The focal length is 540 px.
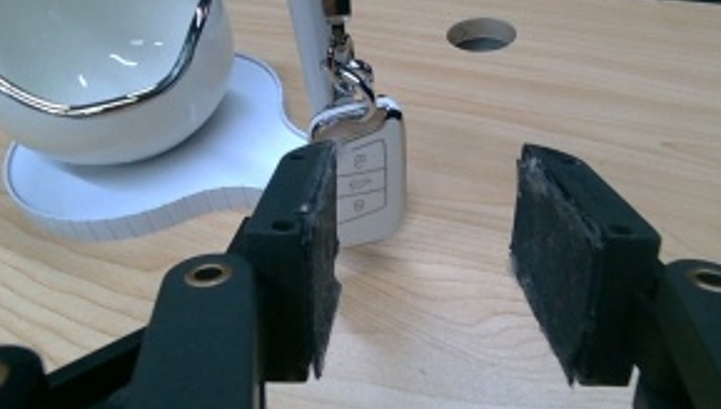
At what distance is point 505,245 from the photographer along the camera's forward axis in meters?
0.25

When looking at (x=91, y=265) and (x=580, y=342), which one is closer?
(x=580, y=342)

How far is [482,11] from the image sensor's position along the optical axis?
41.1cm

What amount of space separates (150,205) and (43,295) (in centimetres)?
6.4

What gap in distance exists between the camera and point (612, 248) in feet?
0.23

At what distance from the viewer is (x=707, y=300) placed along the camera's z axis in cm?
6.3

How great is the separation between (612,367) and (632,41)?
13.47 inches

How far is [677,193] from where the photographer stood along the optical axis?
0.26 meters

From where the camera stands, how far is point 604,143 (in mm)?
289

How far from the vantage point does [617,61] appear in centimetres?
34.2

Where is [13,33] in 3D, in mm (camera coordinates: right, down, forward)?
(-185, -92, 290)

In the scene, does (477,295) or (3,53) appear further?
(3,53)

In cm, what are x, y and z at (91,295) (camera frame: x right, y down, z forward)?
(-12.7, 4.3, 26.5)

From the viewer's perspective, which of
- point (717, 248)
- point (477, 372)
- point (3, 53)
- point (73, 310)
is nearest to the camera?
point (477, 372)

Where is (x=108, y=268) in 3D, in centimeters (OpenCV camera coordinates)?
(-12.4, 3.1, 27.6)

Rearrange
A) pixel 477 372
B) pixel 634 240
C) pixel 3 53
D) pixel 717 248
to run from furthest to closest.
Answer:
pixel 3 53 > pixel 717 248 > pixel 477 372 > pixel 634 240

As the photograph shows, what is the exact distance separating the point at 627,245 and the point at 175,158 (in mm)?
277

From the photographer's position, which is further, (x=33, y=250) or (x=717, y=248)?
(x=33, y=250)

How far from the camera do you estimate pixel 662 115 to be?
0.981ft

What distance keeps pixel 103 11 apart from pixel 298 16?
17.6 cm

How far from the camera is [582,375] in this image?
80mm

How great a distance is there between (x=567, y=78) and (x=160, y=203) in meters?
0.25

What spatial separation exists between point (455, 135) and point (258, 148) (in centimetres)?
11.2
